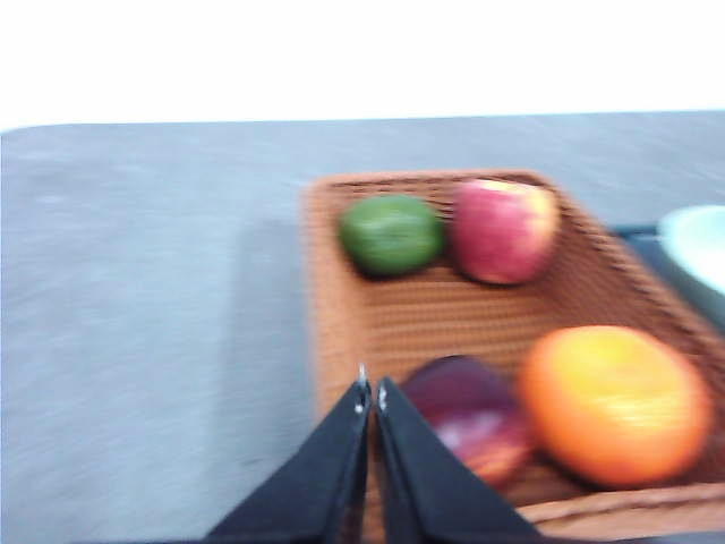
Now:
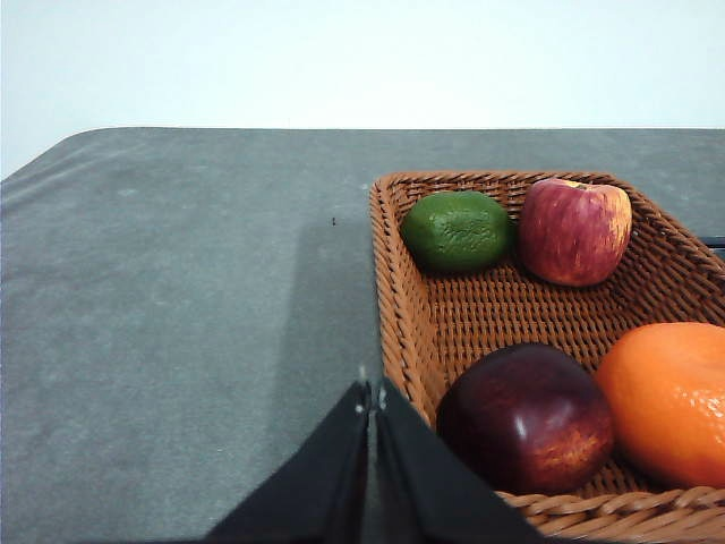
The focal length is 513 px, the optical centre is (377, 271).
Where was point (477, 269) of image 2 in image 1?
[412, 269]
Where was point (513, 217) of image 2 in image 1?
[446, 215]
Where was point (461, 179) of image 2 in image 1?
[395, 180]
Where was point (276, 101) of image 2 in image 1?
[207, 92]
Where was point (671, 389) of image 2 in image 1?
[581, 393]
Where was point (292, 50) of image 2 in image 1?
[220, 39]
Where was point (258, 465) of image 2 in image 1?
[203, 487]
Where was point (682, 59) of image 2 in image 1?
[605, 45]
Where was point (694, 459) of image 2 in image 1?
[602, 456]
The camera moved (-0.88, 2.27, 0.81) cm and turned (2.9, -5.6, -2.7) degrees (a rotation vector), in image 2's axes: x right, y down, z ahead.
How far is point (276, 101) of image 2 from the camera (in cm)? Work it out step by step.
In image 1: (207, 92)
Lens distortion: small
Without the rotation = (207, 92) rotated by (-2.9, 5.6, 2.7) degrees = (271, 119)
Shift in y = 119 - 101 = 18 px
Pixels from centre = 119 - 271 = -152 px
Depth = (focal length * move down - pixels from centre * move ahead) / shift = (513 * 2.27 - (-152) * 0.81) / 18 = (1164.51 - (-123.12)) / 18 = 1287.63 / 18 = 71.5 cm
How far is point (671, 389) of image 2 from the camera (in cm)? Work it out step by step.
In image 1: (581, 393)
Lens distortion: small
Without the rotation = (581, 393) rotated by (-2.9, 5.6, 2.7) degrees = (638, 438)
Shift in y = 438 - 389 = 49 px
Pixels from centre = 438 - 271 = 167 px
Depth = (focal length * move down - pixels from centre * move ahead) / shift = (513 * 2.27 - 167 * 0.81) / 49 = (1164.51 - 135.27) / 49 = 1029.24 / 49 = 21.0 cm
